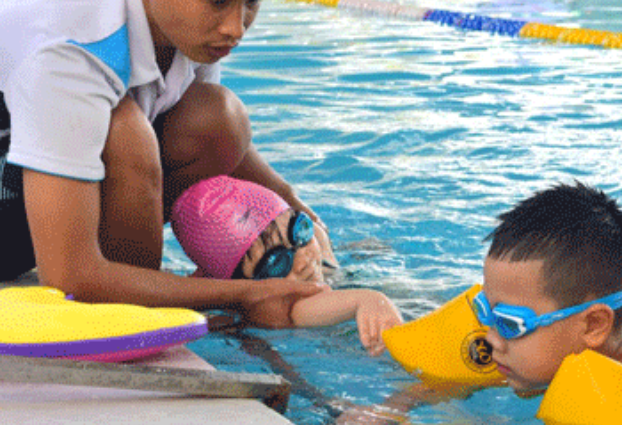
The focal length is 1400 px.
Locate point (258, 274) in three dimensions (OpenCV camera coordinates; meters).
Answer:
(-0.12, 0.15, 3.33)

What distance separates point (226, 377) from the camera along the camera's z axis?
258 cm

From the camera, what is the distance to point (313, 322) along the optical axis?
3.14 metres

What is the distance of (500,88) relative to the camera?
22.4ft

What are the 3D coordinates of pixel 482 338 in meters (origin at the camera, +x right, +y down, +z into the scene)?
(0.35, 0.26, 2.89)

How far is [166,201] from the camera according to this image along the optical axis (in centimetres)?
352

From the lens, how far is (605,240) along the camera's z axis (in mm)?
2612

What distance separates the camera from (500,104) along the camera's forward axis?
251 inches

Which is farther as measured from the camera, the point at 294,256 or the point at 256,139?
the point at 256,139

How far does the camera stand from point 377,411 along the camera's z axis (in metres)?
2.83

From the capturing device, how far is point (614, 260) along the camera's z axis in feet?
8.64

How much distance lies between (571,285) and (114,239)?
1.01m

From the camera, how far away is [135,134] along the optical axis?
2904mm

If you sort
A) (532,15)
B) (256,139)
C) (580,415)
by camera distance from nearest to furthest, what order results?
(580,415), (256,139), (532,15)

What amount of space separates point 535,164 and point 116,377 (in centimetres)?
291

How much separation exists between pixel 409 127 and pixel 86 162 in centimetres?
323

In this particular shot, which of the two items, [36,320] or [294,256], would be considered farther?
[294,256]

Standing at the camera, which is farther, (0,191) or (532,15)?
(532,15)

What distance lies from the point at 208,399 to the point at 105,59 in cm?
73

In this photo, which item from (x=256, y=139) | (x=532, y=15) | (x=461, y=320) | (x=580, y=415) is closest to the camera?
(x=580, y=415)

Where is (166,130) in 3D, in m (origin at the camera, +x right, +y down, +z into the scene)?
(-0.34, -0.19, 3.32)

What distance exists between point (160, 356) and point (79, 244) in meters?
0.29

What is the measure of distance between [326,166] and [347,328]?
2034 mm
